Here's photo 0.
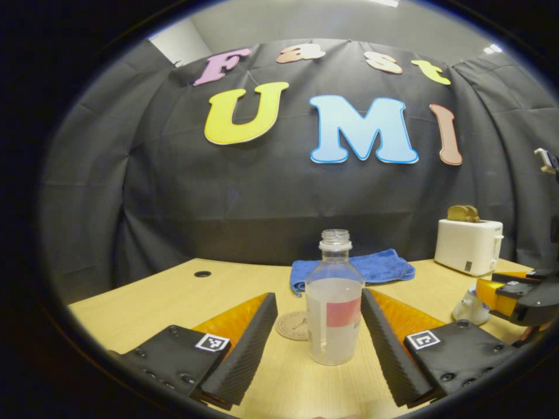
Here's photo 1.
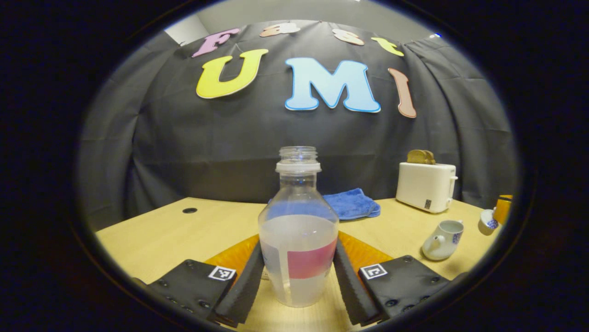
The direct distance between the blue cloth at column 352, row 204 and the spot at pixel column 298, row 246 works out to 0.400 m.
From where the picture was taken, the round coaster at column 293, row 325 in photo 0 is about 0.278 m away.
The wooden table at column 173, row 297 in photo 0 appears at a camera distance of 0.378 m.
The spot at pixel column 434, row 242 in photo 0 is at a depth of 0.495 m.
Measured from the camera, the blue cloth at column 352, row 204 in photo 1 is 0.434 m away.
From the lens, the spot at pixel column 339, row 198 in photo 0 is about 0.564 m away.
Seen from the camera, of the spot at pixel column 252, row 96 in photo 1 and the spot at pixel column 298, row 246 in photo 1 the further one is the spot at pixel column 252, row 96 in photo 1.
